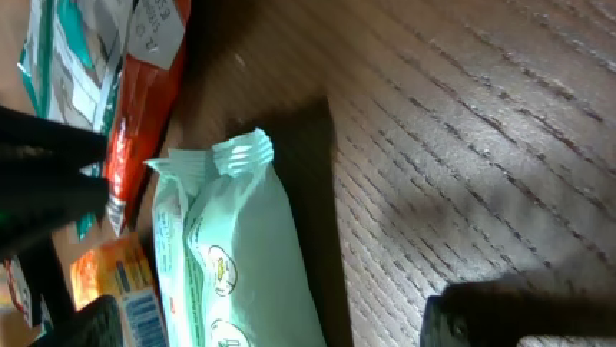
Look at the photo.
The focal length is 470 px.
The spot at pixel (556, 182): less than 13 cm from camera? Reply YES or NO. YES
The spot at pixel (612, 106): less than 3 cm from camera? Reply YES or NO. NO
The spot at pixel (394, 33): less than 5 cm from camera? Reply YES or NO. NO
